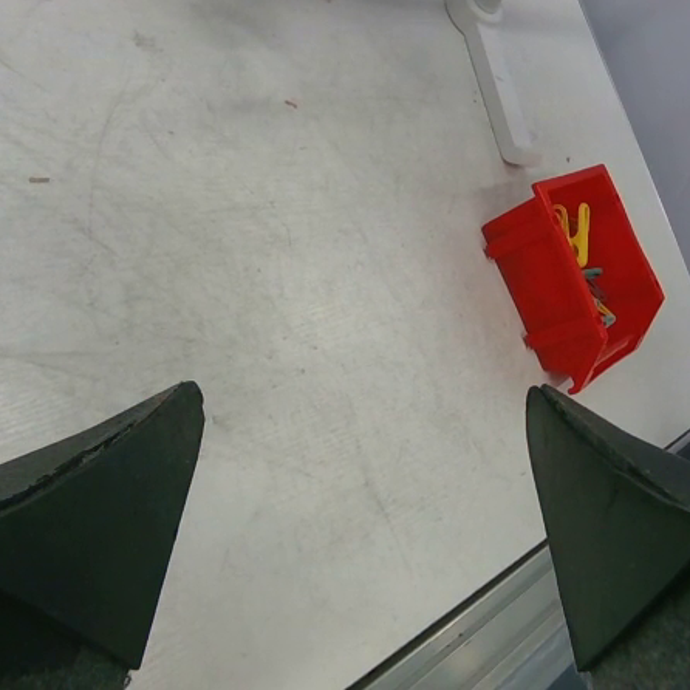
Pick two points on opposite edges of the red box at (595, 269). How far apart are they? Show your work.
Real size ≈ 13.2 cm
Edge pixels: (516, 306), (641, 249)
Apparent size = √((641 - 516)² + (306 - 249)²) = 137 px
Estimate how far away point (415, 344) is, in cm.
47.5
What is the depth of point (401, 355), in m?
0.465
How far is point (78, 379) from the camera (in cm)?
32.9
